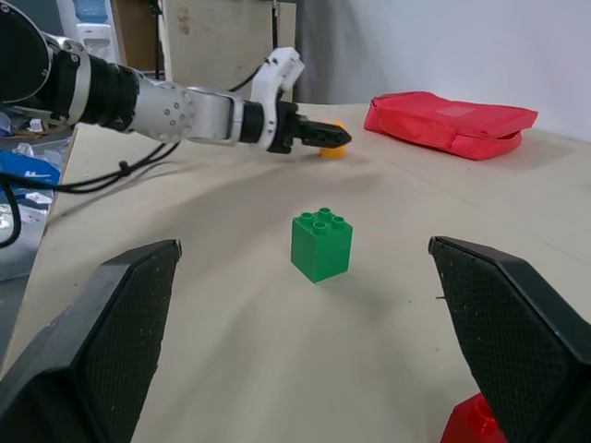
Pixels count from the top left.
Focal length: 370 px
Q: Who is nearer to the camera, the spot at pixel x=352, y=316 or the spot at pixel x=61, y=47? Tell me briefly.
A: The spot at pixel x=352, y=316 is closest.
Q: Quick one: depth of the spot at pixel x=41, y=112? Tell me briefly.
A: It's 29.0 cm away.
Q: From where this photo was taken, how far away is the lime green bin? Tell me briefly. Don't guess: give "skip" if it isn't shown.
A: skip
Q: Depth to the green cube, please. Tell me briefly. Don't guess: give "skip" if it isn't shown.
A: That's 24.6 cm.
